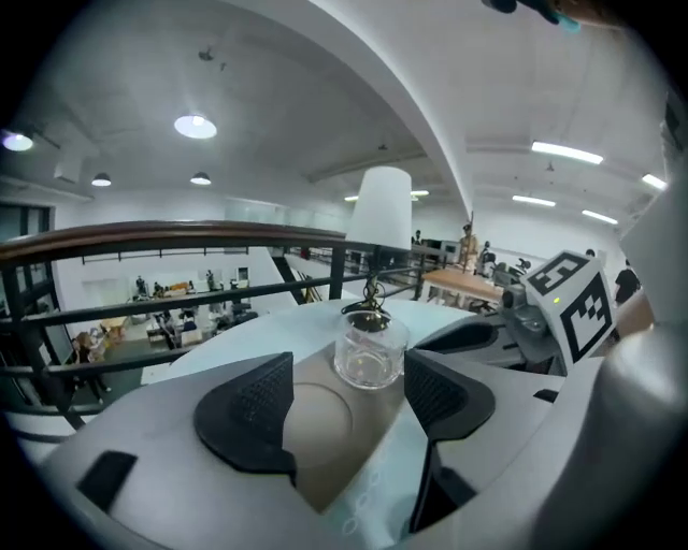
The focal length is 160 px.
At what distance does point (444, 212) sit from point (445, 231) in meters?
0.691

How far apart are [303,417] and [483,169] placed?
5.229 metres

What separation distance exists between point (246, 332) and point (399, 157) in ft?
14.716

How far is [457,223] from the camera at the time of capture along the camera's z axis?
15.554 feet

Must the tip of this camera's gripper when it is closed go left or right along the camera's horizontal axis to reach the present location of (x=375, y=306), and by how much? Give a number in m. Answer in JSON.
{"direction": "right", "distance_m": 0.056}

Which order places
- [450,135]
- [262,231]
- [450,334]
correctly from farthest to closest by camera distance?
[450,135], [262,231], [450,334]

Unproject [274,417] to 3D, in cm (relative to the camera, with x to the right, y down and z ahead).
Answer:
(-3.9, 7.5, 6.5)

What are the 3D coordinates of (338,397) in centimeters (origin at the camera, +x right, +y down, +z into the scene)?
(-1.0, 11.4, 13.0)

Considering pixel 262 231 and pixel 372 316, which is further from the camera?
pixel 262 231

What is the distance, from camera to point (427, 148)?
142.5cm

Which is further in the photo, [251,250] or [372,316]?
[251,250]

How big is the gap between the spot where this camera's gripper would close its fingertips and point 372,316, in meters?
0.087

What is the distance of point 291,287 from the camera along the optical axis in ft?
2.029

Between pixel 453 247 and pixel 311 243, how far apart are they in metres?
3.078

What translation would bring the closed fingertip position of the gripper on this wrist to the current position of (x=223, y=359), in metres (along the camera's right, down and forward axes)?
(-0.215, 0.087, 0.103)

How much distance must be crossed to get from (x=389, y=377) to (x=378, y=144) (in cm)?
430.4

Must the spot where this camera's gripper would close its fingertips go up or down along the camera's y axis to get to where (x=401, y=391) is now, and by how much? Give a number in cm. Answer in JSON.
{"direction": "down", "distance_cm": 6.5}

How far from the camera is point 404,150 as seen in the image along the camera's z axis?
316.8 centimetres

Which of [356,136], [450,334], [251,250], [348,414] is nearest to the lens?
[348,414]

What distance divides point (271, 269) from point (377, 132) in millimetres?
3805

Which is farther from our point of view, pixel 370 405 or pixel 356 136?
pixel 356 136

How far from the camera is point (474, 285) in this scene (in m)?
1.129

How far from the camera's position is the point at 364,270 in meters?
3.923

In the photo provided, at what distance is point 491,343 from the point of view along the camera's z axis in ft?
0.370

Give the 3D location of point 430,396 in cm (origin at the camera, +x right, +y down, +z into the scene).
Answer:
(3.9, 5.8, 6.2)

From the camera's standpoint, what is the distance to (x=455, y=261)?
108.42 inches

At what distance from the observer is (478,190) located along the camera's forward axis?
3.904 metres
